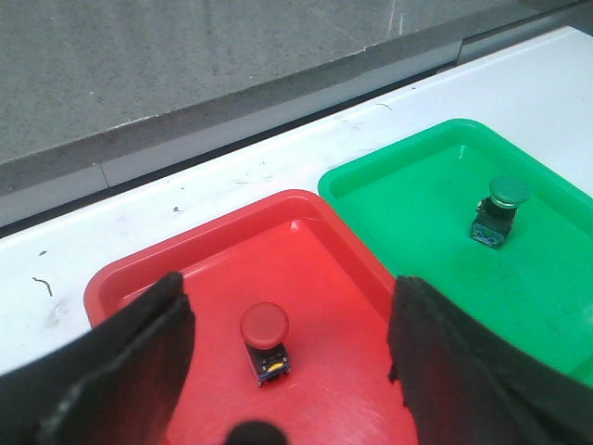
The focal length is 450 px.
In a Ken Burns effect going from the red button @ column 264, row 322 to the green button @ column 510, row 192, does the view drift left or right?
right
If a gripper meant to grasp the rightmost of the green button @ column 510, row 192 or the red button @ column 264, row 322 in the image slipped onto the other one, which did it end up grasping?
the red button
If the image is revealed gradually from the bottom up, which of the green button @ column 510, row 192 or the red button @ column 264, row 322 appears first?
the red button
